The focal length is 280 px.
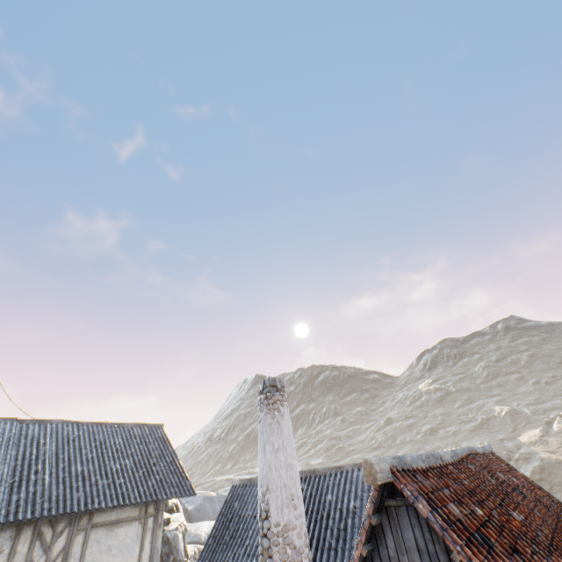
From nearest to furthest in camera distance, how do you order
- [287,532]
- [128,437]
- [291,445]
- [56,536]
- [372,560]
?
[372,560] → [287,532] → [291,445] → [56,536] → [128,437]

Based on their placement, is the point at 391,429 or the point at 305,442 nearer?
the point at 391,429

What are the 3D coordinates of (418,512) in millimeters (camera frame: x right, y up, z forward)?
(2073, -3490, 4238)

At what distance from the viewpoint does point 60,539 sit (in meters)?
8.32

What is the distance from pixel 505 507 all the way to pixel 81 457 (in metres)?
13.0

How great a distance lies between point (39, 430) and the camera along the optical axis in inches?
427

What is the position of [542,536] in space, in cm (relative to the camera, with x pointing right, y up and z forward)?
(478, -467, 514)

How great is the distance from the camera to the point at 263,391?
23.5 ft

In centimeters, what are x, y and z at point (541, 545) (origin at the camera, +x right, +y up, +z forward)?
(446, -454, 482)

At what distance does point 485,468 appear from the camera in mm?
7105

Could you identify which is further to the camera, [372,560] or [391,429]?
[391,429]

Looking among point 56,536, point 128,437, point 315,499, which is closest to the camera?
point 315,499

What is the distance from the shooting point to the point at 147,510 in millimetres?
10148

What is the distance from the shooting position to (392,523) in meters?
4.40

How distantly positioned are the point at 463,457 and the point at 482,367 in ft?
293

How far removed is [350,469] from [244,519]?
12.8 feet

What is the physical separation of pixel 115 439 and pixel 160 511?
11.6 ft

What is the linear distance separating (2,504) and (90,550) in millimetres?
2972

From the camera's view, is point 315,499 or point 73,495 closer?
point 315,499

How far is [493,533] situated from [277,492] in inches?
144

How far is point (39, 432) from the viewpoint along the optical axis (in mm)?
10742

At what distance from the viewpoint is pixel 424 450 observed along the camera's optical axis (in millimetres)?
47000

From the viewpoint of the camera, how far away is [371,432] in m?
64.8
